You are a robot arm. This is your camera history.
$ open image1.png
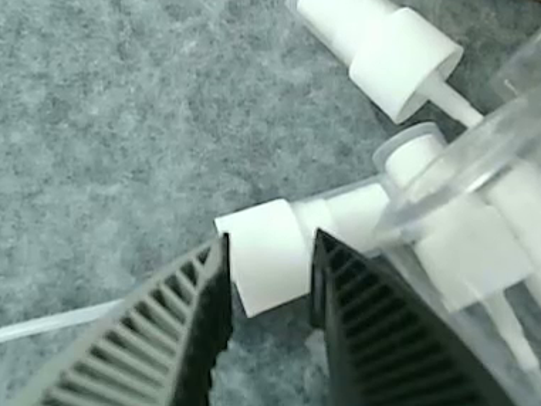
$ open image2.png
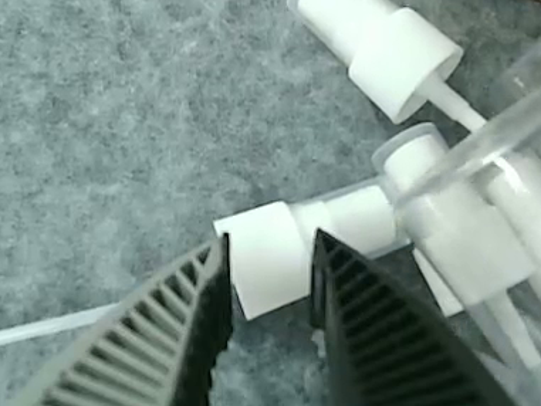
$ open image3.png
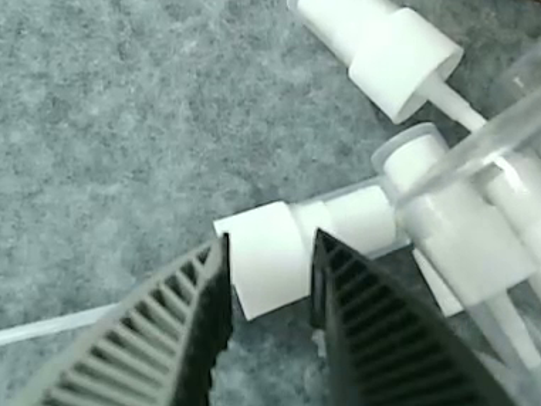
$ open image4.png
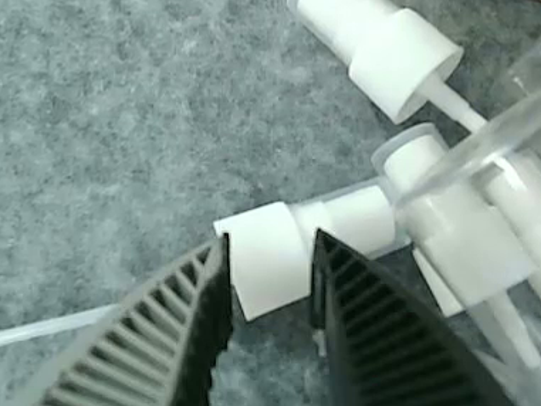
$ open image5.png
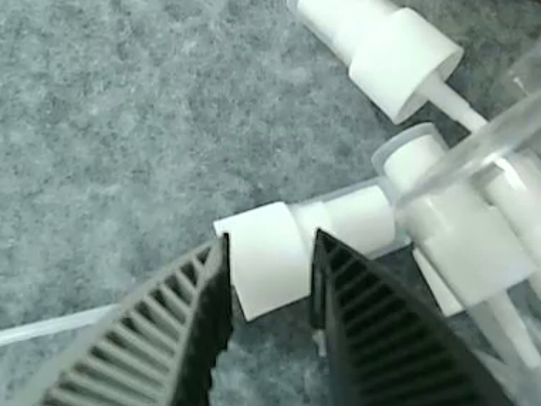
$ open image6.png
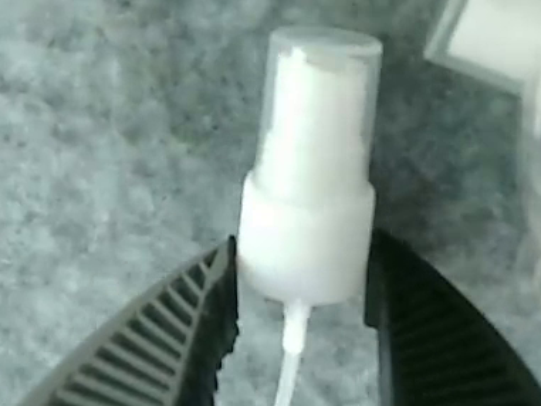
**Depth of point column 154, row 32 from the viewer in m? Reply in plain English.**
I'd estimate 0.124 m.

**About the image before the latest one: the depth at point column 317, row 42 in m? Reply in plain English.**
The camera is 0.174 m from point column 317, row 42.

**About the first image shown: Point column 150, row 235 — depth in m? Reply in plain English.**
It's roughly 0.165 m from the lens.

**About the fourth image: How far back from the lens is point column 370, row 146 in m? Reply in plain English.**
It's about 0.168 m away.

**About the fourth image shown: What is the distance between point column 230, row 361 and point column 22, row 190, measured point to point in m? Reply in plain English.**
Estimated: 0.069 m.

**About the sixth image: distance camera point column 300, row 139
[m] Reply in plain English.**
Roughly 0.105 m.

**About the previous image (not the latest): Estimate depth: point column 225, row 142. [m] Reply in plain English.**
Looks like 0.169 m.

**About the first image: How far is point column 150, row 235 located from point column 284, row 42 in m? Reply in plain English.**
About 0.063 m, straight-line.

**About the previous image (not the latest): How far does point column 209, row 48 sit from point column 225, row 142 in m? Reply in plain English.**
About 0.027 m, straight-line.

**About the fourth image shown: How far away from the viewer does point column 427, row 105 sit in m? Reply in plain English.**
Point column 427, row 105 sits about 0.169 m away.

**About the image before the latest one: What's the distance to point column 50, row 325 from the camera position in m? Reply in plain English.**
About 0.163 m from the camera.

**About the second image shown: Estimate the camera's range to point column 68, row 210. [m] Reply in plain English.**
Maybe 0.167 m.

